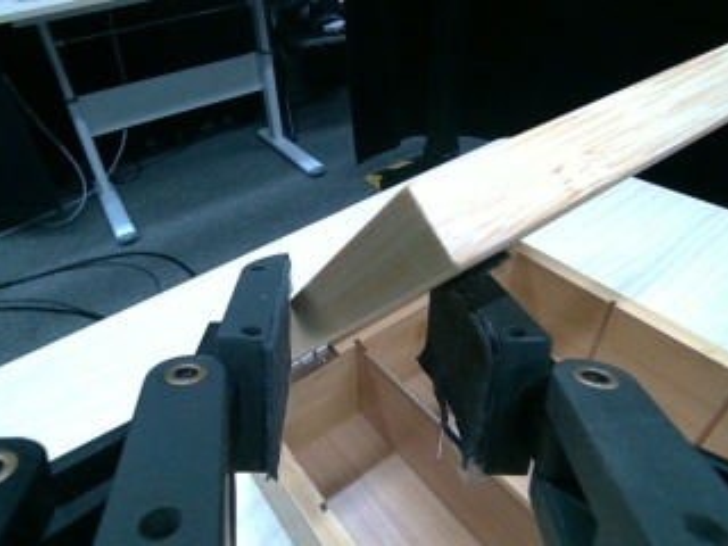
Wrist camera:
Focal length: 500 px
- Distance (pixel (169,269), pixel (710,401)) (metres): 1.484
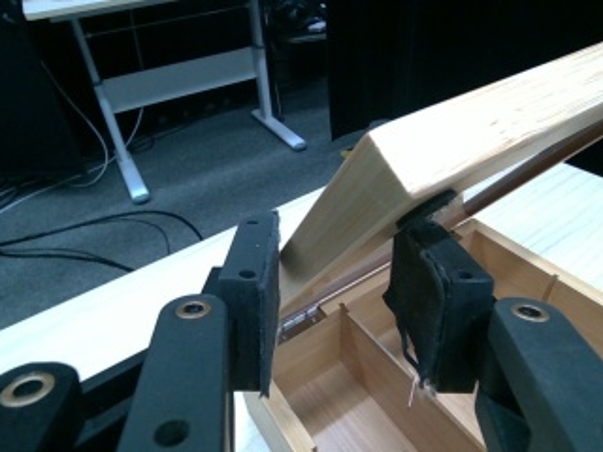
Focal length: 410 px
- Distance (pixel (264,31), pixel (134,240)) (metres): 1.156
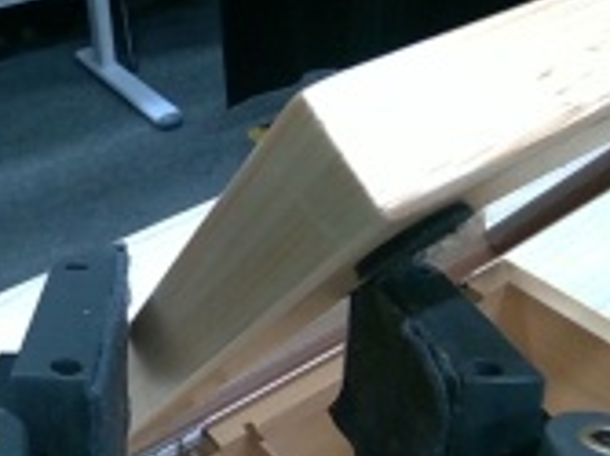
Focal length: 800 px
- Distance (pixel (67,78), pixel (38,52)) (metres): 0.219
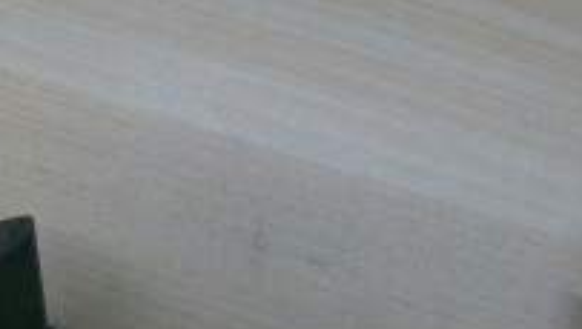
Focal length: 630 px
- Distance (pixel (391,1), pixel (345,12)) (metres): 0.010
